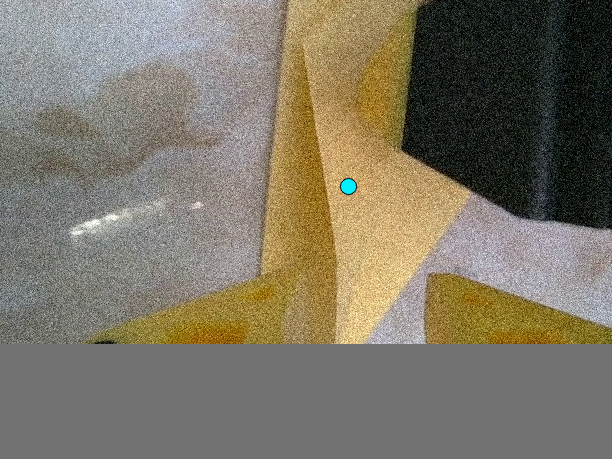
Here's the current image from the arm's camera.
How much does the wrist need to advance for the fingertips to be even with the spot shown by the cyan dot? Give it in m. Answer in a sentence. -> Ignoring sideways offset, the spot shown by the cyan dot is ahead of the fingertips along the tool axis by 0.07 metres.
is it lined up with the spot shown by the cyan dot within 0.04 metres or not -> Yep
